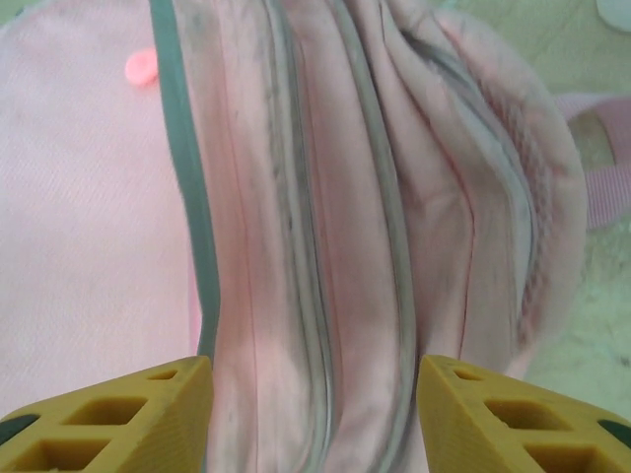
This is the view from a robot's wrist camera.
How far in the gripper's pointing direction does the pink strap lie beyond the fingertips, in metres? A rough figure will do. 0.09 metres along the approach axis.
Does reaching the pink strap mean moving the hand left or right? right
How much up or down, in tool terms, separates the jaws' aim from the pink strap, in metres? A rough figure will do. 0.02 metres up in the tool frame.
